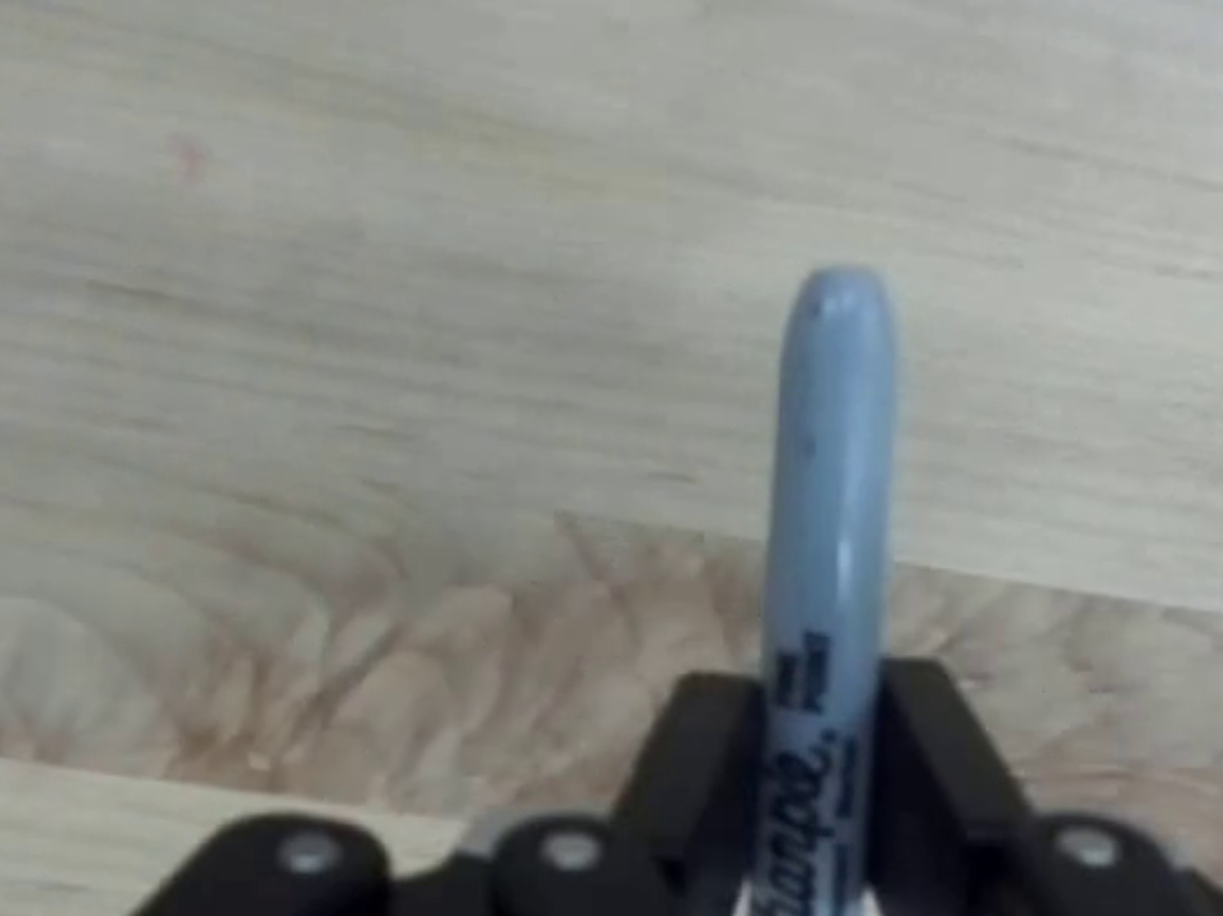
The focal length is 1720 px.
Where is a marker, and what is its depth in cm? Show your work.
Location: (832, 438)
Endpoints: (760, 679), (880, 687)
Span in the image = sqrt((880 - 760)**2 + (687 - 679)**2) = 120 px
True span ~ 1.1 cm
Distance from the camera = focal length * true span / span in the image = 1720 * 1.1 / 120 = 15.8 cm
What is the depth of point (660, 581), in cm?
22.0
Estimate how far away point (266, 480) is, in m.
0.21
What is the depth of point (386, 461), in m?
0.21
